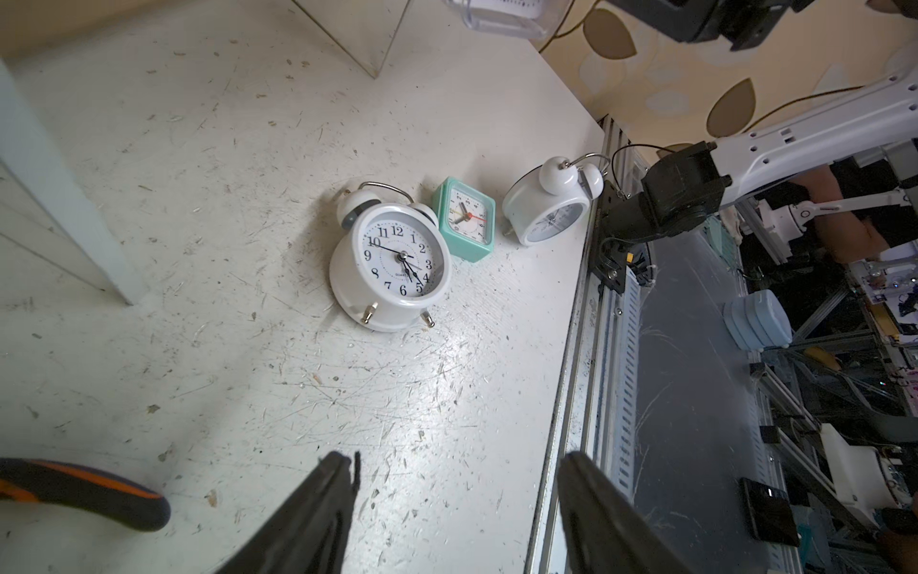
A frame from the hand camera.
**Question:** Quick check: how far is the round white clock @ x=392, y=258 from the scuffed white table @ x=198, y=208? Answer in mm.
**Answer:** 128

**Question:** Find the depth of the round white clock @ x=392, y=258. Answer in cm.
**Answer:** 23.6

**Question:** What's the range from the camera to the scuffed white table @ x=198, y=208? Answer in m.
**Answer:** 0.209

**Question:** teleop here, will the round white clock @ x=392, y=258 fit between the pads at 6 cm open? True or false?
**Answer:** False

